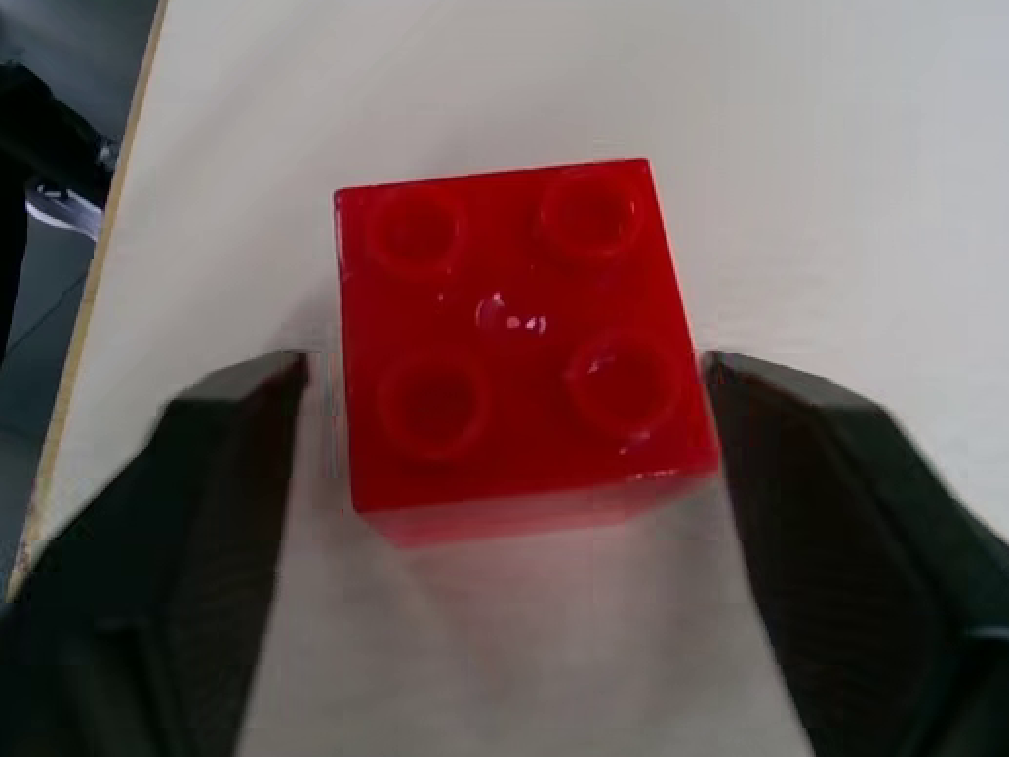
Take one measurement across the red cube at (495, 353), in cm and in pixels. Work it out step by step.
Physical size ~ 3.4 cm
Edges: (345, 370), (690, 332)
Size in the image = sqrt((690 - 345)**2 + (370 - 332)**2) = 347 px
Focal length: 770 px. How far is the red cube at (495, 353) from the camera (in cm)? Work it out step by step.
Distance = focal length * physical size / size in the image = 770 * 3.4 / 347 = 7.5 cm
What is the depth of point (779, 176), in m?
0.116
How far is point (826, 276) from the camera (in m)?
0.110
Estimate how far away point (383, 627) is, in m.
0.091
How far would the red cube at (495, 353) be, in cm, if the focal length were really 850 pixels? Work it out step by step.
Distance = focal length * physical size / size in the image = 850 * 3.4 / 347 = 8.3 cm
